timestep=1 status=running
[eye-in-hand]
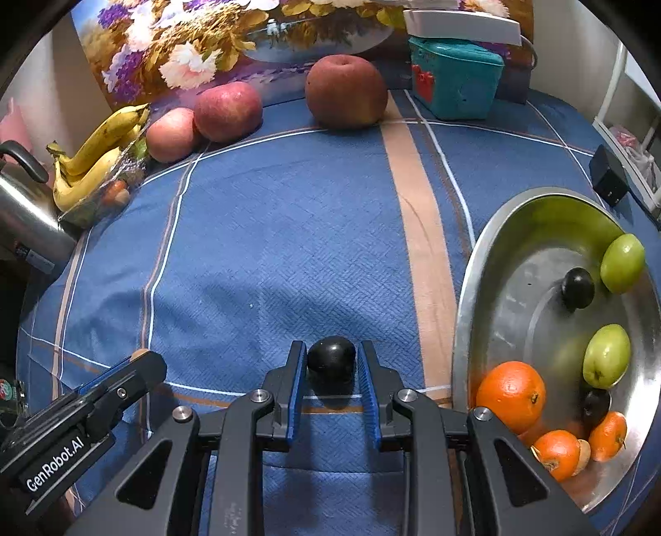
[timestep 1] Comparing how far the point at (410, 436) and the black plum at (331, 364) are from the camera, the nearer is the point at (410, 436).
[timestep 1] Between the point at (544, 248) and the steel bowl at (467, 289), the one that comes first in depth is the steel bowl at (467, 289).
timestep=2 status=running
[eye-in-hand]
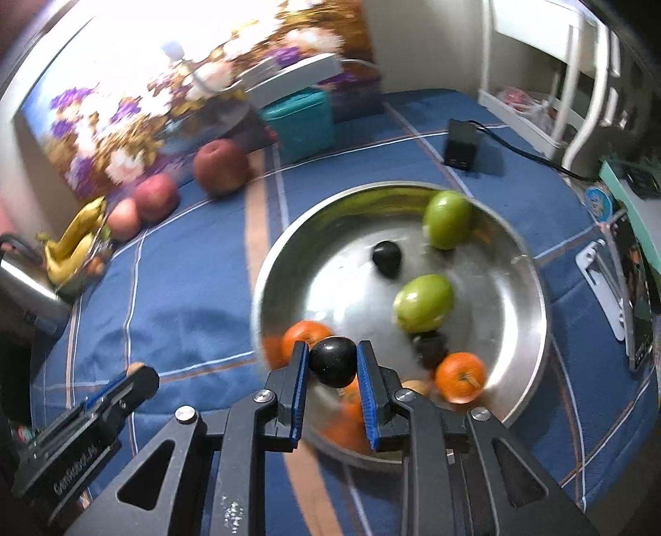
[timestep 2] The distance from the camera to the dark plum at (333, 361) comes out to 117 mm.
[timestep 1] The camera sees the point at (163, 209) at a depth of 210 mm.
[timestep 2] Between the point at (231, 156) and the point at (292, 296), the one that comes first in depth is the point at (292, 296).
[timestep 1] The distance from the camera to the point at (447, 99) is 175 mm.
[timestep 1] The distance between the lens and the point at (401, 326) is 133 mm.
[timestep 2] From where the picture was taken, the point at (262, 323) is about 187 mm away.
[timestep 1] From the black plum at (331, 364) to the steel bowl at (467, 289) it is 74 mm.
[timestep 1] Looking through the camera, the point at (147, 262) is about 188 mm away.
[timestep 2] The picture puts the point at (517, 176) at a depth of 236 mm.
